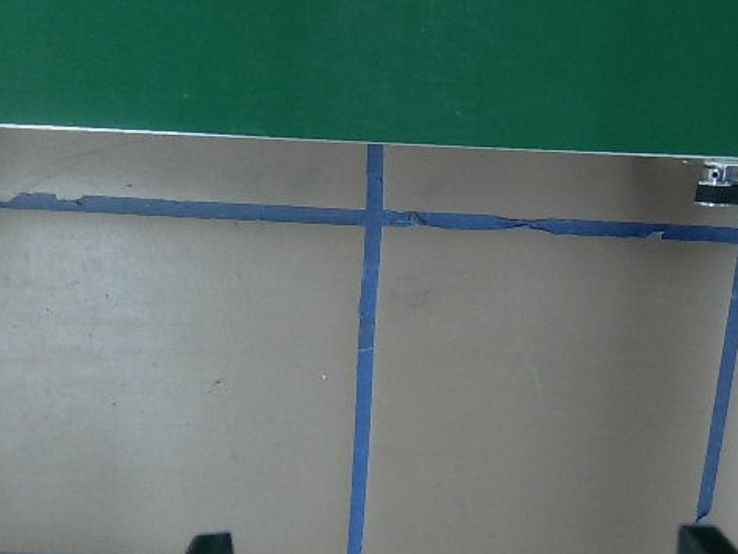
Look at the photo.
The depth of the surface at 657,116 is 37 cm.
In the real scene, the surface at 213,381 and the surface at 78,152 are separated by 16 cm, point to point.
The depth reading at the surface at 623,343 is 47 cm.
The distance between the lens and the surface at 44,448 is 48 cm.
